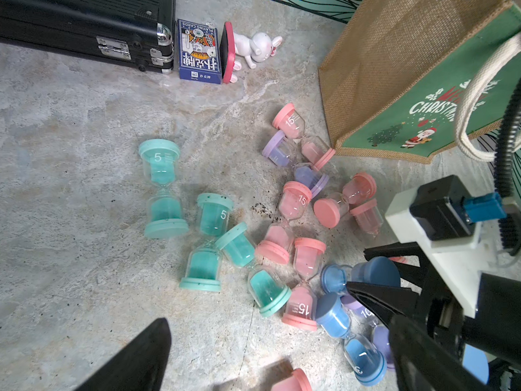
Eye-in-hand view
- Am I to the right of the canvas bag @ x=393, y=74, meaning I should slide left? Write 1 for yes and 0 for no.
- 0
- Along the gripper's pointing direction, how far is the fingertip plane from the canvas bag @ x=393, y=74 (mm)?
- 255 mm
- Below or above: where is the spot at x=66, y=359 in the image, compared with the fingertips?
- below
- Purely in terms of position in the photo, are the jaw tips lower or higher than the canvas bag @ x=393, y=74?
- lower
